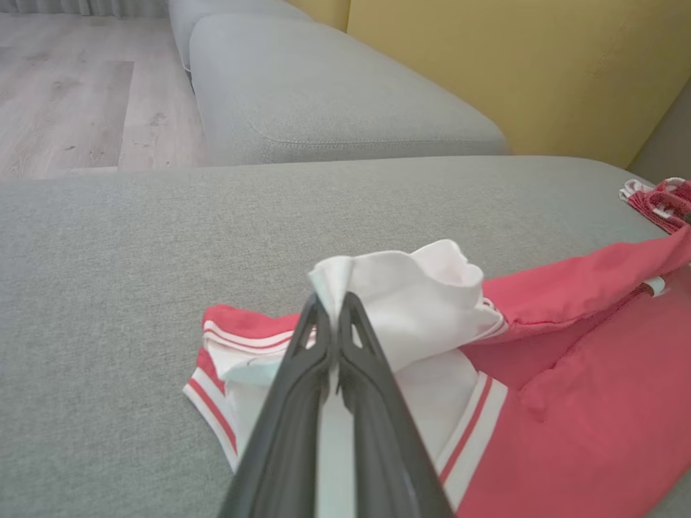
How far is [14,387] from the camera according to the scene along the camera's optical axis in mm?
162

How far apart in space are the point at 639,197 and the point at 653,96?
17.03 inches

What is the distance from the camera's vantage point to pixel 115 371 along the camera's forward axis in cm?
17.7

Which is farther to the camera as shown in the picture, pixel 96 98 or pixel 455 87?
pixel 96 98

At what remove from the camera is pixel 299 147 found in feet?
1.81

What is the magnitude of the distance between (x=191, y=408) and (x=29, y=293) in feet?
0.44

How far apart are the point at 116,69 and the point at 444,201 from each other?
2.02 meters

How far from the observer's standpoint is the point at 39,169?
0.95 m

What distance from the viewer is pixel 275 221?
0.971ft

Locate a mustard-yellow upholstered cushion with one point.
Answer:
(520, 64)

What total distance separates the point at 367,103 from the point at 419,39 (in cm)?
54.6

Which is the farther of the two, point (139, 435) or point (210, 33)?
point (210, 33)

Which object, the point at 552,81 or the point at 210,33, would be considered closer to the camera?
the point at 552,81

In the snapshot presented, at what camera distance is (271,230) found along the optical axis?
0.28 m

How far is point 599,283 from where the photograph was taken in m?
0.26

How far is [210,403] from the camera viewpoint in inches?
6.75

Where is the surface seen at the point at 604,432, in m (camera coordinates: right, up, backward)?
(0.146, -0.098, -0.194)

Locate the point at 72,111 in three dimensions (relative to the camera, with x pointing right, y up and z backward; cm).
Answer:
(-102.4, 55.8, -126.6)
